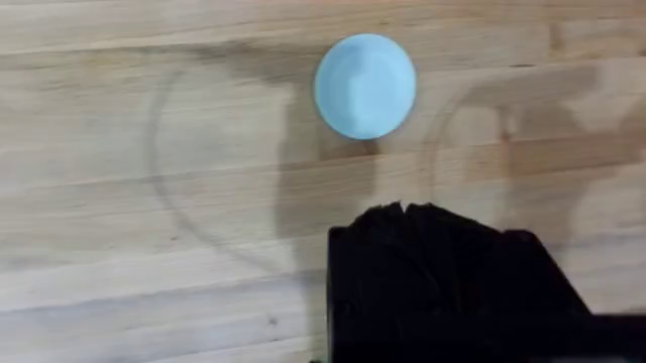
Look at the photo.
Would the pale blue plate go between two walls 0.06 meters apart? No
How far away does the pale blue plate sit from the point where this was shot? 0.42 meters
